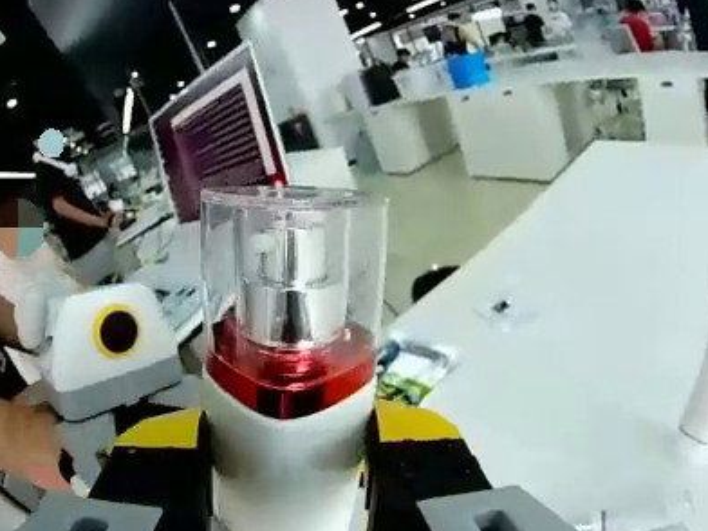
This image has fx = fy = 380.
the screen seen at 221,134 distance to camera = 0.51 m.
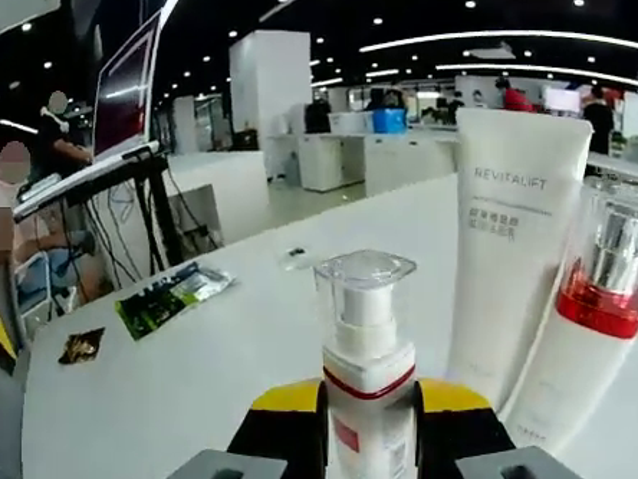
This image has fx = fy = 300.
the point at 328,81 distance to camera = 5.44 m.
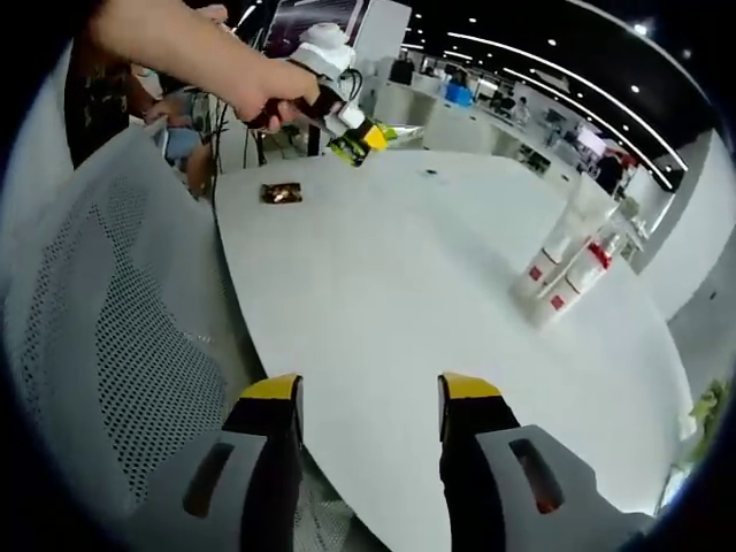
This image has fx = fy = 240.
the small brown packet seen at 280,193 distance to camera = 0.34 m.
